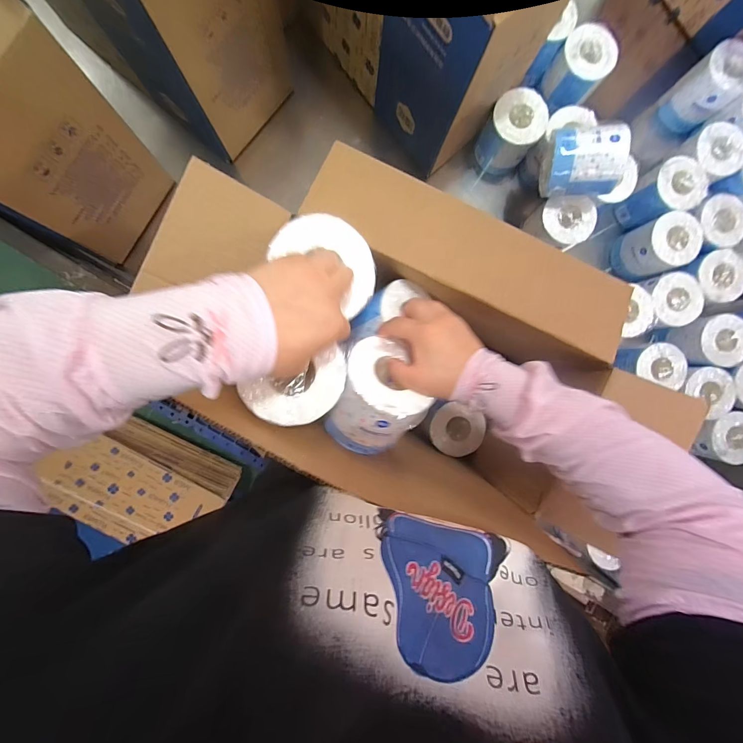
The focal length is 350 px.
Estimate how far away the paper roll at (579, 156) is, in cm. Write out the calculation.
Opposite edges: (542, 160), (628, 160)
Real span ≈ 14.5 cm
Span in the image = 628 - 542 = 86 px
Distance = focal length * real span / span in the image = 350 * 14.5 / 86 = 59.0 cm
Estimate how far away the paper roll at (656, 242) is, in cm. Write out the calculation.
Opposite edges: (610, 271), (701, 227)
Real span ≈ 20.6 cm
Span in the image = sqrt((701 - 610)^2 + (271 - 227)^2) = 101 px
Distance = focal length * real span / span in the image = 350 * 20.6 / 101 = 71.4 cm
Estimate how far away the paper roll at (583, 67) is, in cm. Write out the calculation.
Opposite edges: (610, 32), (545, 101)
Real span ≈ 18.2 cm
Span in the image = sqrt((610 - 545)^2 + (101 - 32)^2) = 95 px
Distance = focal length * real span / span in the image = 350 * 18.2 / 95 = 67.1 cm
